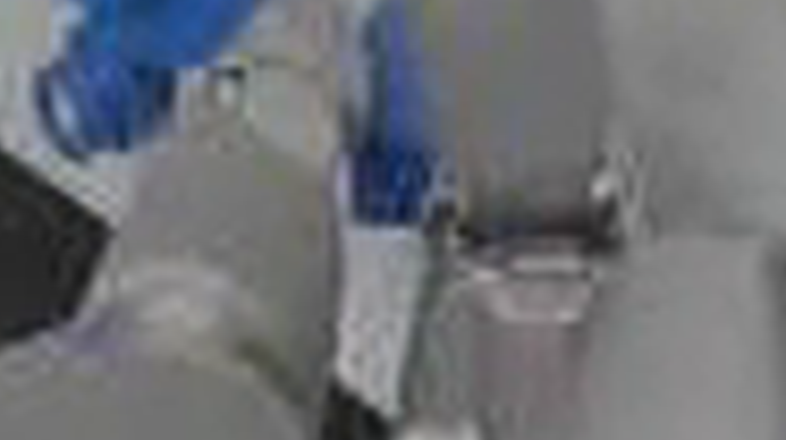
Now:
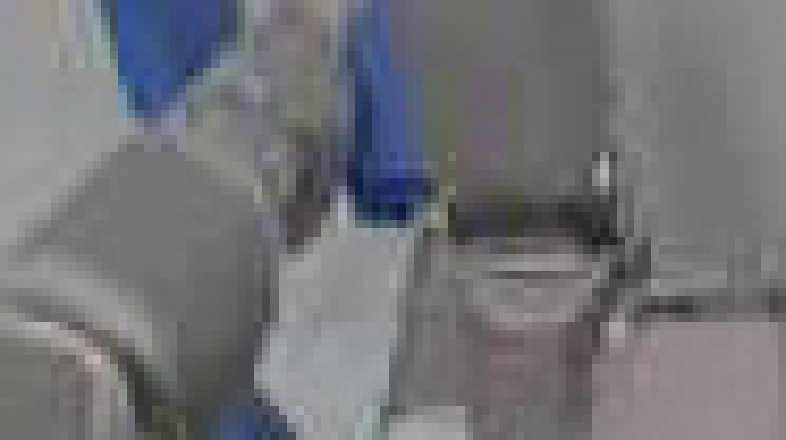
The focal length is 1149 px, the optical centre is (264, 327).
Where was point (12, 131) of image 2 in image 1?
out of view
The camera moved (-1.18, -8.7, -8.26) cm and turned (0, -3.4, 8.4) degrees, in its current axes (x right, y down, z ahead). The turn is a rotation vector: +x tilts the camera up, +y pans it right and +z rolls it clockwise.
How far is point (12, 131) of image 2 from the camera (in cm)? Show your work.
In image 1: out of view, so can't triangulate
Estimated depth ≈ 24.0 cm
